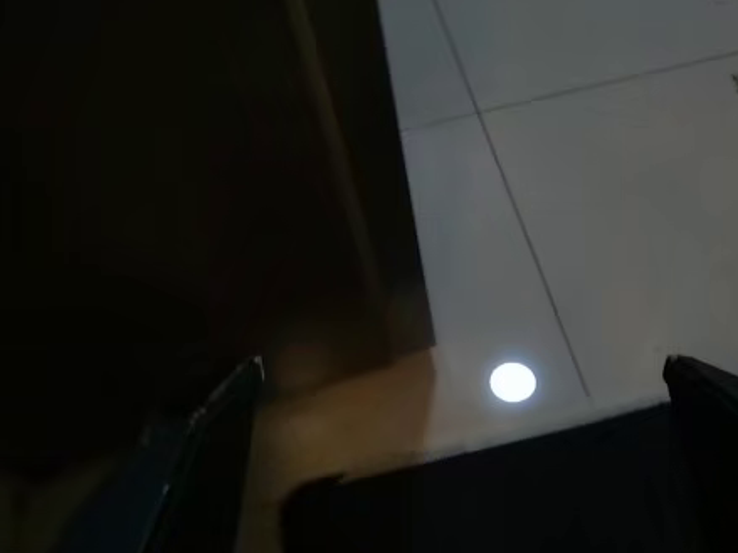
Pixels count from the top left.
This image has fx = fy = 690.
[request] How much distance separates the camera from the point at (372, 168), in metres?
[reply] 0.540
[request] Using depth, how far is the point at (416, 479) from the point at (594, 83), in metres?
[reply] 0.677
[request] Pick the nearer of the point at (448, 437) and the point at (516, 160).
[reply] point at (448, 437)
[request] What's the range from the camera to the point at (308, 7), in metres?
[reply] 0.406
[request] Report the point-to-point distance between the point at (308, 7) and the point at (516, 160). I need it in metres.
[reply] 0.633
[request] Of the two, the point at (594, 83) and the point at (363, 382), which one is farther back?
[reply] point at (594, 83)
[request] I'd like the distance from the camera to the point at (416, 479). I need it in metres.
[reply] 0.744
